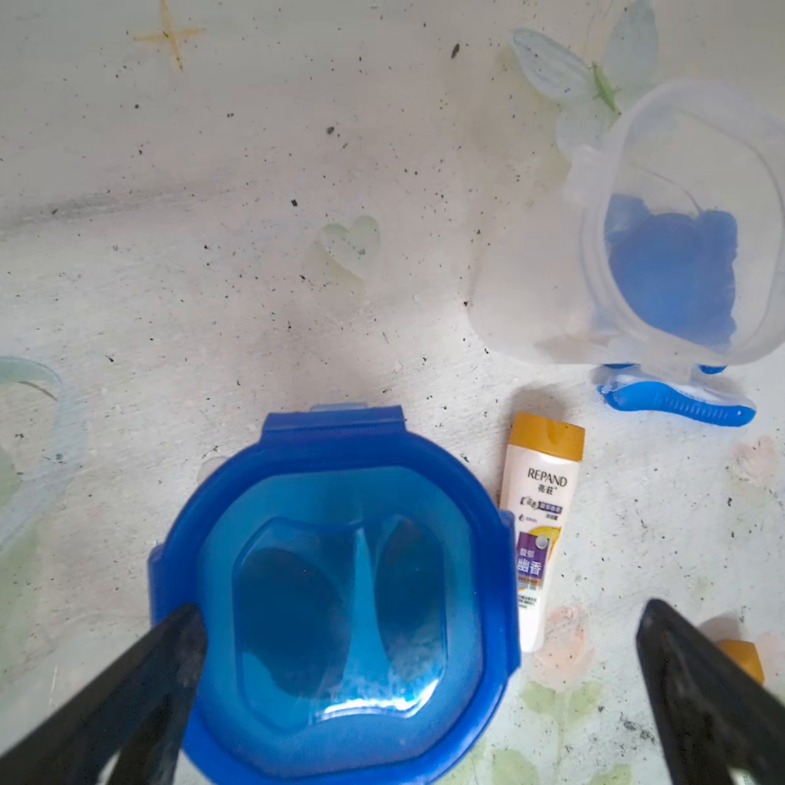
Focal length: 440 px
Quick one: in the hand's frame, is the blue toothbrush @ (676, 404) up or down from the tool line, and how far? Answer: Down: 5.1 centimeters
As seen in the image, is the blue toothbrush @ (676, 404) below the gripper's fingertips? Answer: No
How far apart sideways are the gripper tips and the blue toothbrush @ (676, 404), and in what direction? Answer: Right: 15.9 centimeters
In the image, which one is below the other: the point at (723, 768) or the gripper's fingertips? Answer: The point at (723, 768)
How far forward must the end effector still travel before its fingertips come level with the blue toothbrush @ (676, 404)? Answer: Approx. 18.1 centimeters
